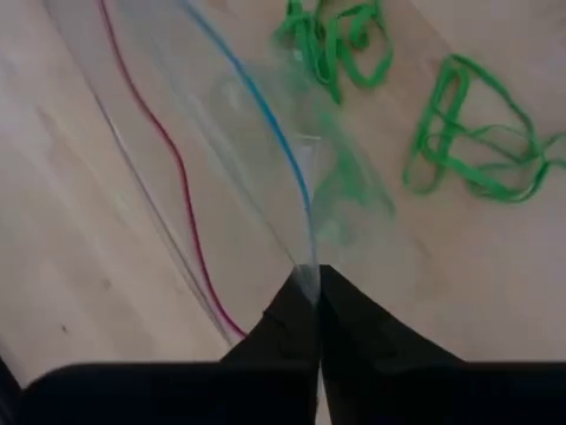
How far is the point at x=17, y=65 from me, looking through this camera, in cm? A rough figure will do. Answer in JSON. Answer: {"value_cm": 33}
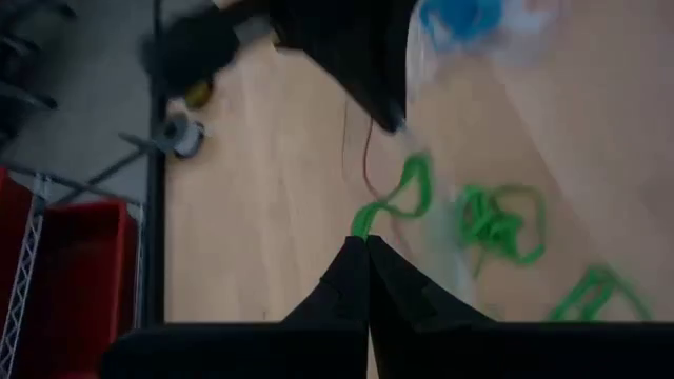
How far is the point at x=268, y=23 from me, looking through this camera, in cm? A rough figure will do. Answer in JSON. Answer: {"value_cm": 14}
